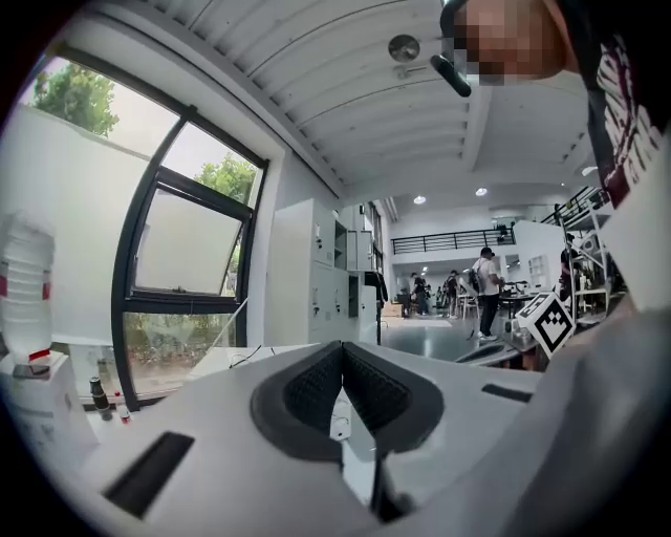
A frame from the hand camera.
Which is nearer in depth, the point at (333, 185) or the point at (285, 127)?
It's the point at (285, 127).

does the point at (326, 259) exceed 200 centimeters in distance from the camera
(yes/no)
No

How far away does the point at (202, 349) sit from the point where this was shot? I need it in cm.
Looks like 97.9 centimeters.

How far from the camera would you say the point at (231, 210) is? I need it in cm.
It's roughly 116.1 centimeters from the lens.

Quick one: depth of the point at (315, 143)? I need it in cm.
The depth is 161.0 centimeters.

